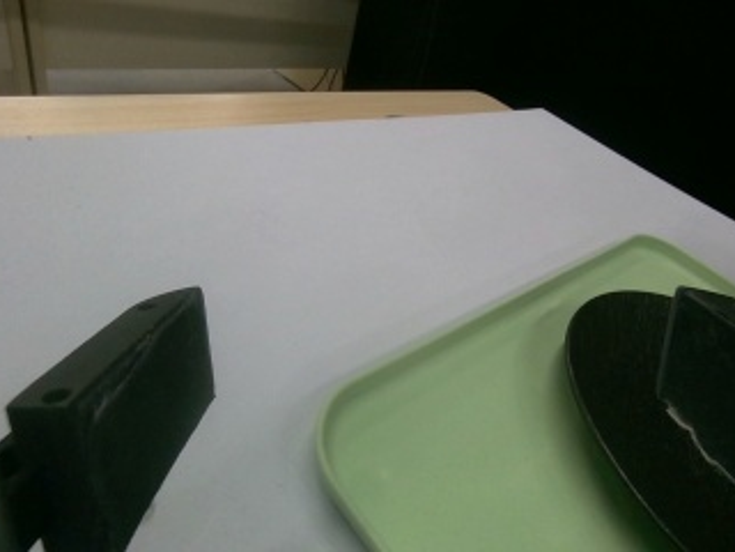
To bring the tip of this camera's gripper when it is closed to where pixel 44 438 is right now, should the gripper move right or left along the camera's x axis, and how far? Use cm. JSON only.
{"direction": "left", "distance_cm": 5.0}

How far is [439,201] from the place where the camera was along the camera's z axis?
38.2 cm

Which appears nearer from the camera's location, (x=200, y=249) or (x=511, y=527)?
(x=511, y=527)

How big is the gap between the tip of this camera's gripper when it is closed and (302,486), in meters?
0.10

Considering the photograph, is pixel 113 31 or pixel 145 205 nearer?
pixel 145 205

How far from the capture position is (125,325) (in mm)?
77

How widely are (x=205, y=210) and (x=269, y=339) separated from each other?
10.1cm

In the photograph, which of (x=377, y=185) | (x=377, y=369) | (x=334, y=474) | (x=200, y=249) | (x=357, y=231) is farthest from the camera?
(x=377, y=185)

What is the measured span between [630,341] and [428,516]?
0.17m

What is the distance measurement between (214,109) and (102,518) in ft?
1.42

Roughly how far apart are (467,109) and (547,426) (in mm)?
517

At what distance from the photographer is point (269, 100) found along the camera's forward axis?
0.49m

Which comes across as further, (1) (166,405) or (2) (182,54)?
(2) (182,54)

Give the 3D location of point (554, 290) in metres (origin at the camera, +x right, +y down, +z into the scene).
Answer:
(0.122, 0.010, 0.320)

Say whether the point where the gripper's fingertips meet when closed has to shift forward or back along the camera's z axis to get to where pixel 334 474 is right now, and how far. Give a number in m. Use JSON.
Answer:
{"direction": "forward", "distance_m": 0.061}

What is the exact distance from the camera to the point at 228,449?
18.5 centimetres

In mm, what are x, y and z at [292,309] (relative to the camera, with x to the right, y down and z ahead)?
(-37, 17, 250)

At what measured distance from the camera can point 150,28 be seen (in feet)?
4.50

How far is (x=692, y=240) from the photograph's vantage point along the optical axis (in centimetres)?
47.7

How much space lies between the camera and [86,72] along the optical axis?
4.378ft

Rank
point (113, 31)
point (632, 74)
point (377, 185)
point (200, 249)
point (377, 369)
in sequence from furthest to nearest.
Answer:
point (113, 31), point (632, 74), point (377, 185), point (200, 249), point (377, 369)

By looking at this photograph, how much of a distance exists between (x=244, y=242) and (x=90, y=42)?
133.5cm

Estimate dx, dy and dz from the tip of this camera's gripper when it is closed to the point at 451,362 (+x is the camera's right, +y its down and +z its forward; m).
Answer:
(0.028, 0.035, 0.132)

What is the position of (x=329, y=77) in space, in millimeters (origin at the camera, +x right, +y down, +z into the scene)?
(-145, -767, 1926)

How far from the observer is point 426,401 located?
0.22 m

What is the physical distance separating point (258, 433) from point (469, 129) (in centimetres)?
42.5

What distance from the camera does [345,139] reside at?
0.42m
